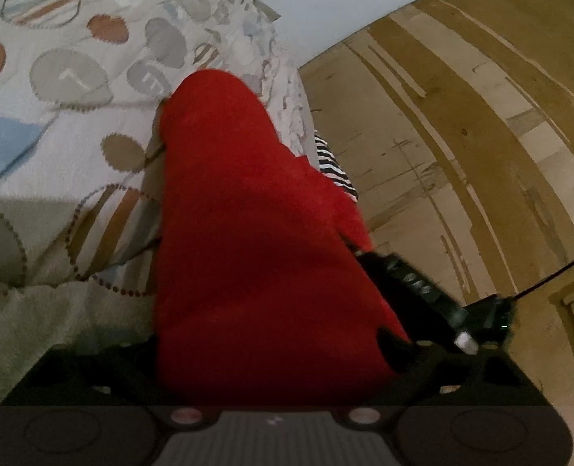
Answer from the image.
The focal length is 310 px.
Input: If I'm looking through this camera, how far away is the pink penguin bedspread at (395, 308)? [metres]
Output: I don't see any pink penguin bedspread in this image.
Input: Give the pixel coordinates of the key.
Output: The camera can't see the key from here.
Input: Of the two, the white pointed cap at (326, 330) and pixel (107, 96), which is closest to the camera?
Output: The camera can't see the white pointed cap from here.
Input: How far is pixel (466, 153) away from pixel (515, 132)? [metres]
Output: Around 0.189 m, point to point.
